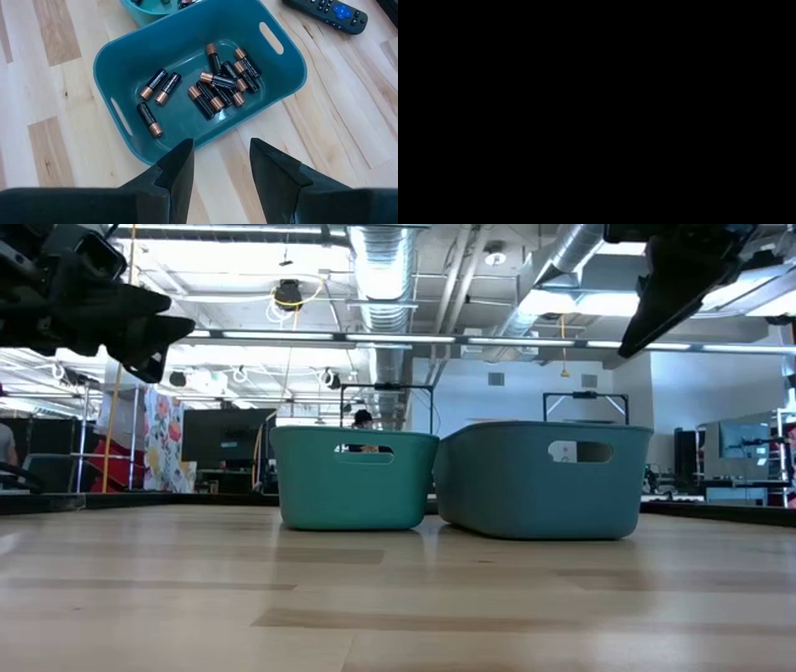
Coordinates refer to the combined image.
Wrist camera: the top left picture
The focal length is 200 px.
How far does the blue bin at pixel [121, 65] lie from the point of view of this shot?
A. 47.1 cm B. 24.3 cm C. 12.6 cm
B
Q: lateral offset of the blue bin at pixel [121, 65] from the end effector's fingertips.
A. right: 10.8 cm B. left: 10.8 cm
B
